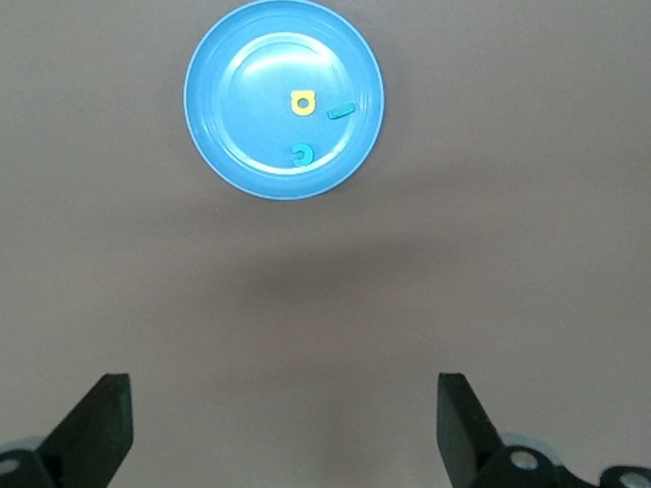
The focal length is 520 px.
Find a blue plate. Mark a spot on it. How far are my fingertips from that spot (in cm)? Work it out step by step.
Where the fingertips would meet: at (286, 384), depth ≈ 16.4 cm
Blue plate: at (283, 87), depth ≈ 52.8 cm
Forward = object depth − fingertip depth = 52.8 − 16.4 = 36.4 cm
Right of the fingertips ≈ -2.6 cm
Down from the fingertips ≈ -16.4 cm
Distance = √(forward² + right² + down²) = √(36.4² + (-2.6)² + (-16.4)²) = 40.0 cm
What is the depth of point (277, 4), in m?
0.502
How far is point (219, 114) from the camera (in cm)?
53.0
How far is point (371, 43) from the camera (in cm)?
52.5
